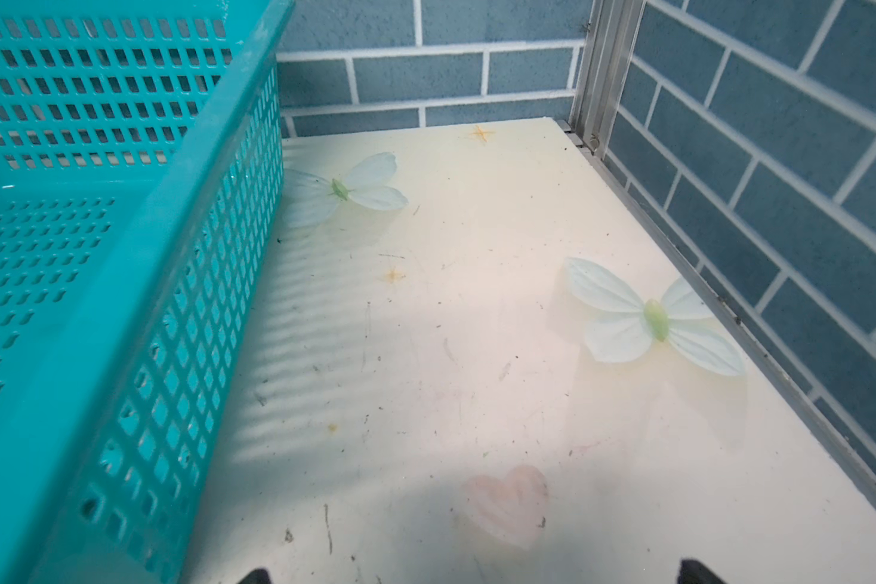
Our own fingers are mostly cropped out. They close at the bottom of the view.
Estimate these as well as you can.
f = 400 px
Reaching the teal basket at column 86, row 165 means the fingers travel 28 centimetres to the left, 7 centimetres up and 26 centimetres forward.
